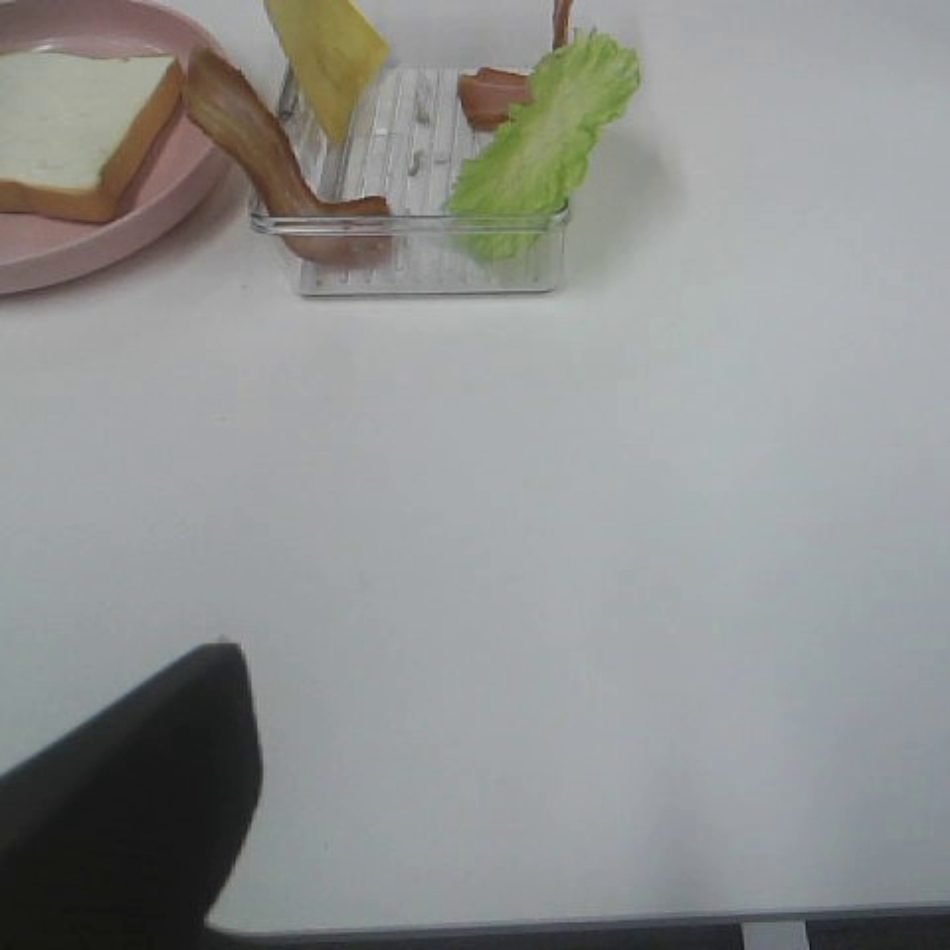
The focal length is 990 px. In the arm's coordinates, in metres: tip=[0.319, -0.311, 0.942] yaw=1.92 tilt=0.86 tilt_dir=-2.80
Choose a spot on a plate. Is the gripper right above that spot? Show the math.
Plate: at (30, 248)
Spot straight below the gripper: (588, 870)
Gap right in the image ≈ -0.255 m
Gap up in the image ≈ 0.262 m
Image right, in the arm's axes = (cos(yaw), sin(yaw)) = (cos(1.92), sin(1.92)) = (-0.342, 0.940)
Image up, in the arm's axes = (-sin(yaw), cos(yaw)) = (-0.940, -0.342)
Move = gap right · image right + gap up · image up = -0.255 · (-0.342, 0.940) + 0.262 · (-0.940, -0.342) = (-0.159, -0.329) m
New position = tip + move = (0.319, -0.311) + (-0.159, -0.329) = (0.160, -0.640) m
Length of the move = √((-0.159)² + (-0.329)²) = 0.365 m
Lined up (within 0.02 m)? 0.365 ≥ 0.02, so no
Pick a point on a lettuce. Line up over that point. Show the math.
Lettuce: at (527, 173)
Spot straight below the gripper: (588, 870)
Gap right in the image ≈ -0.030 m
Gap up in the image ≈ 0.282 m
Image right, in the arm's axes = (cos(yaw), sin(yaw)) = (cos(1.92), sin(1.92)) = (-0.342, 0.940)
Image up, in the arm's axes = (-sin(yaw), cos(yaw)) = (-0.940, -0.342)
Move = gap right · image right + gap up · image up = -0.030 · (-0.342, 0.940) + 0.282 · (-0.940, -0.342) = (-0.255, -0.125) m
New position = tip + move = (0.319, -0.311) + (-0.255, -0.125) = (0.064, -0.436) m
Length of the move = √((-0.255)² + (-0.125)²) = 0.284 m
Lined up before the move (within 0.02 m)? 0.284 ≥ 0.02, so no
